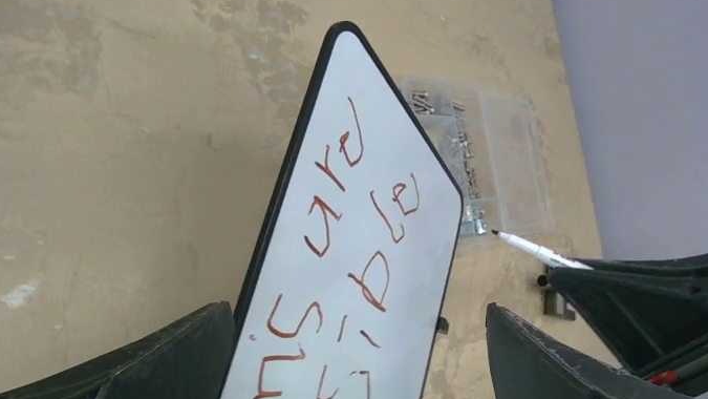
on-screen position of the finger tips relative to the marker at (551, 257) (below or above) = Below.
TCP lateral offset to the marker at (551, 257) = Right by 123 mm.
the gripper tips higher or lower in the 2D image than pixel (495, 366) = Higher.
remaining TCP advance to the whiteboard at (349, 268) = 111 mm.
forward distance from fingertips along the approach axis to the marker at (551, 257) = 111 mm.
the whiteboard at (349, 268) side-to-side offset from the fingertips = Left by 13 mm.
